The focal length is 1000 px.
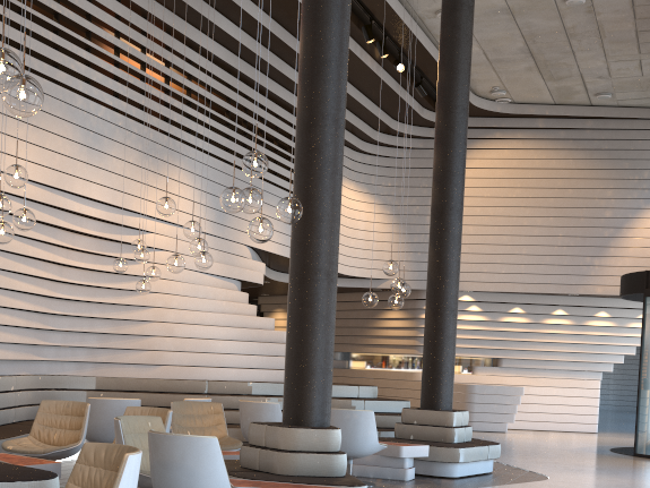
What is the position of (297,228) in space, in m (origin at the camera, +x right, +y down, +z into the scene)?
(-0.21, -0.12, 7.70)

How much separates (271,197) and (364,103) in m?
2.91

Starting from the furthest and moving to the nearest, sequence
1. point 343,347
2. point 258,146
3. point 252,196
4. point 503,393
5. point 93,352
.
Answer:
1. point 343,347
2. point 503,393
3. point 258,146
4. point 93,352
5. point 252,196

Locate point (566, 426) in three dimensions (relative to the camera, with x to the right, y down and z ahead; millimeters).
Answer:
(4963, 3733, 20633)

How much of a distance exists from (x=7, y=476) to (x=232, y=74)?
34.3 feet

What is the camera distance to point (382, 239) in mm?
19875

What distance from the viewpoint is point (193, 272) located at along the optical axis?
13.2m

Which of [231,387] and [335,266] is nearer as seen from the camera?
[335,266]

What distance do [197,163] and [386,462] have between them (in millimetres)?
5026

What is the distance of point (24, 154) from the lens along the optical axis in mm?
9834

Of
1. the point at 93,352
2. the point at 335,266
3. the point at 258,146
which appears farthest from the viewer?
the point at 258,146

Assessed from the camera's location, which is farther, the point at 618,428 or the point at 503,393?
the point at 618,428

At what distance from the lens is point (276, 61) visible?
1497cm

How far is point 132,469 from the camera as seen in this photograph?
4365 millimetres

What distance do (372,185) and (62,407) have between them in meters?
12.0

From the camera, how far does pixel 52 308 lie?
11.1 m

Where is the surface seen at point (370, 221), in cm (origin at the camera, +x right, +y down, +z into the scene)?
(86, -41, 1980)

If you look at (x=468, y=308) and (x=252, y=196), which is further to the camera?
(x=468, y=308)

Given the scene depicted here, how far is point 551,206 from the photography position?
64.5 ft

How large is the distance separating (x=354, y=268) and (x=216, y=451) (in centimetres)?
1401

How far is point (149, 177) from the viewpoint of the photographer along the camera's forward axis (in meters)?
12.2

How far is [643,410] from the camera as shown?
15.1 metres

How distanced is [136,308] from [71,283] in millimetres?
1010
